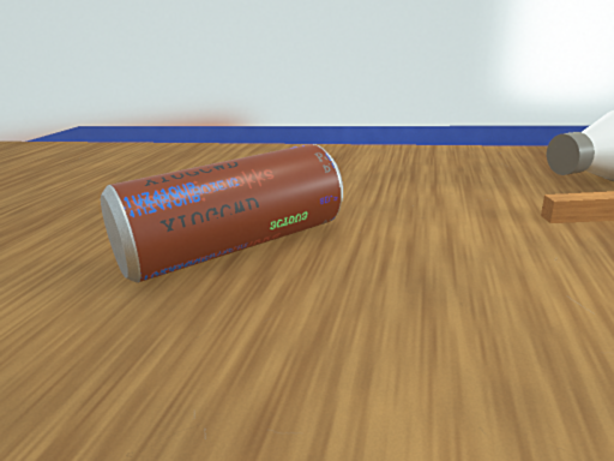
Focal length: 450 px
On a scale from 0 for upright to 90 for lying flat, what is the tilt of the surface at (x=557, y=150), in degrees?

around 0°

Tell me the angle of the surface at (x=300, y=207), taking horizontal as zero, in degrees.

around 88°

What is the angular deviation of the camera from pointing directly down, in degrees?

around 66°

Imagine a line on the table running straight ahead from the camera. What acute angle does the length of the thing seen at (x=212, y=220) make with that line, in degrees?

around 57°

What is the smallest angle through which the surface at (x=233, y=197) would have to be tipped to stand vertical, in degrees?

around 31°

